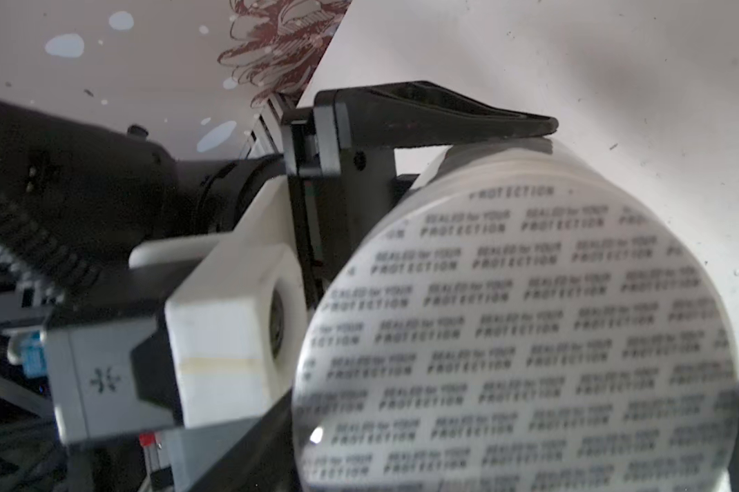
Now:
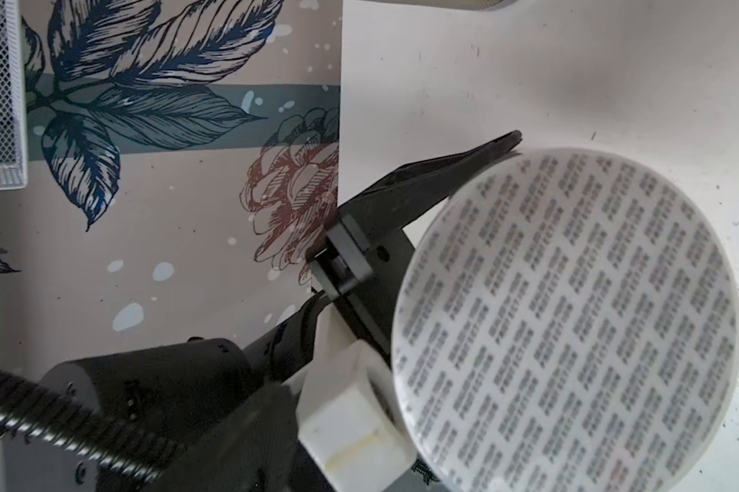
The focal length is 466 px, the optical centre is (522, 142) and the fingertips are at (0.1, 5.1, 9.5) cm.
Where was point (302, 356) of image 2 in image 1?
[232, 211]
